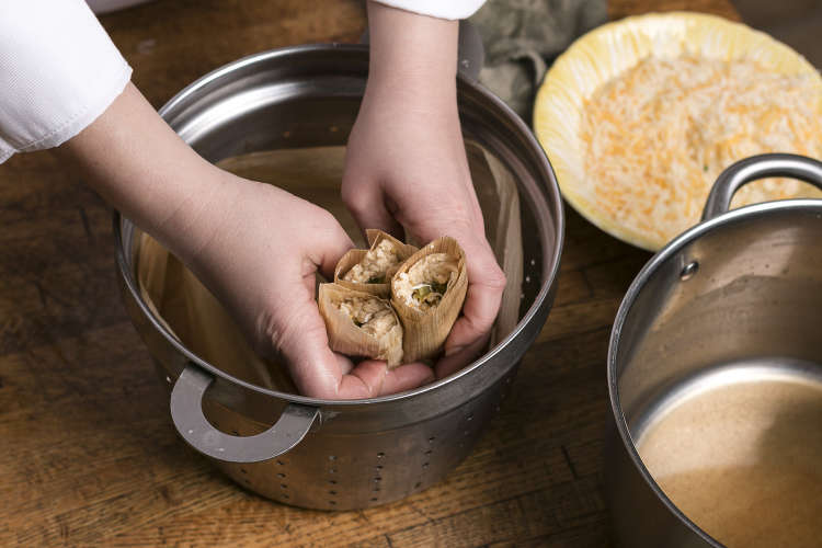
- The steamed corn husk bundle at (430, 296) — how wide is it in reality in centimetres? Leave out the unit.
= 4.2
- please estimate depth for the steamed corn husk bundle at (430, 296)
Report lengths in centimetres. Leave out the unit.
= 75.1
